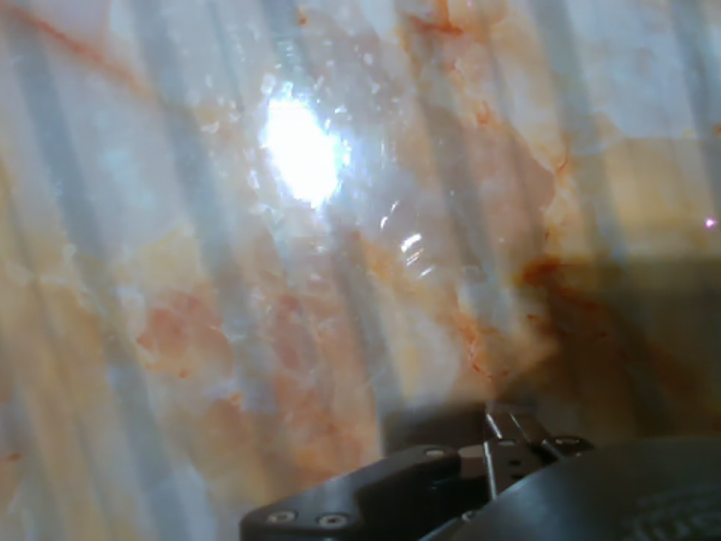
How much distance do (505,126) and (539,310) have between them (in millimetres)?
67

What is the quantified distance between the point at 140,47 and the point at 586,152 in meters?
0.161

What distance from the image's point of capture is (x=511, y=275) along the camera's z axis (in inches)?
9.51

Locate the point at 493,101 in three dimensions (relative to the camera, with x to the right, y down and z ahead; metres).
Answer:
(0.047, -0.059, 0.237)

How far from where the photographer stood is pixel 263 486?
0.836 feet

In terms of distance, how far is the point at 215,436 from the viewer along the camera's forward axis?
255 mm

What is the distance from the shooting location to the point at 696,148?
23.3cm

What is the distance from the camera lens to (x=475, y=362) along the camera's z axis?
24.5 cm

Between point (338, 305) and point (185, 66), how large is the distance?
100 millimetres

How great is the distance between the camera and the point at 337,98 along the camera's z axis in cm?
24.1

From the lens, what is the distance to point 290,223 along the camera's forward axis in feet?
0.807

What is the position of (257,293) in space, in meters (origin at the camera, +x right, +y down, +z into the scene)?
(-0.037, 0.008, 0.249)

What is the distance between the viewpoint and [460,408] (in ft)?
0.811

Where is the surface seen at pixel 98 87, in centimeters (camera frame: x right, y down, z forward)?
(-9.2, -6.5, 24.7)

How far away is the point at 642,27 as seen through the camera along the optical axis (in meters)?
0.231

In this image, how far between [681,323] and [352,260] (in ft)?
0.395

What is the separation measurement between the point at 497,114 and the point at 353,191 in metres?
0.058

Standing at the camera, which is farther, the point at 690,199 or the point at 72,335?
the point at 72,335
